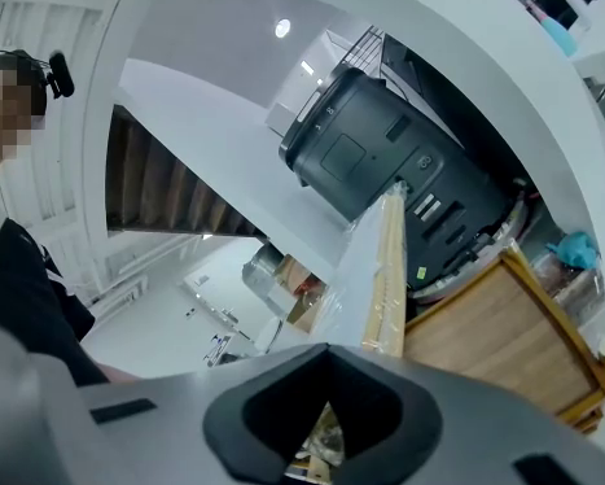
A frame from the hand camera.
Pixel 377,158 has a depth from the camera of 66 cm.
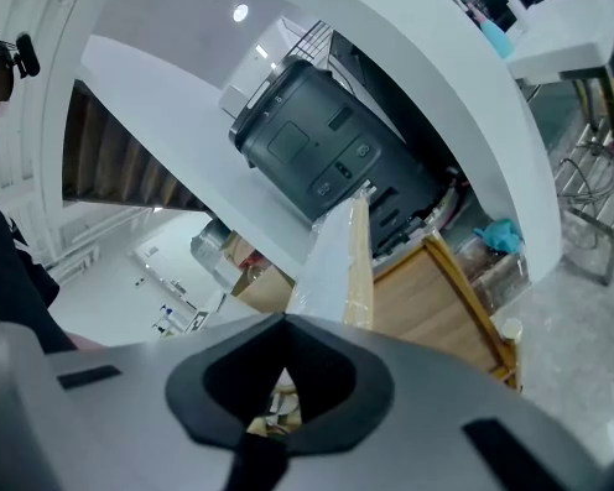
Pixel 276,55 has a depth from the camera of 251 cm.
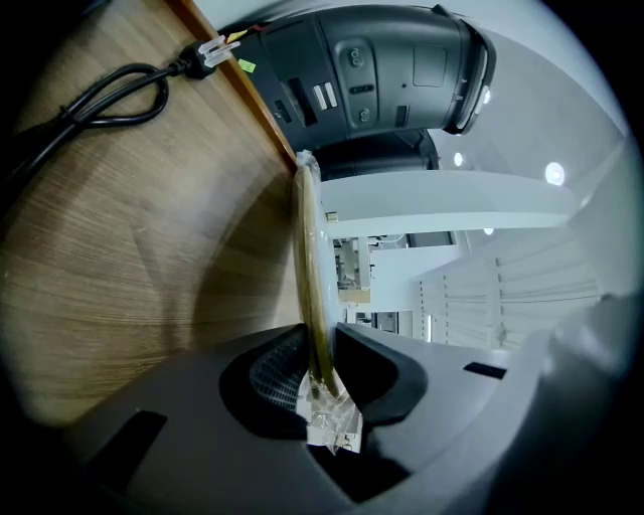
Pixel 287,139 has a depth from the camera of 56 cm.
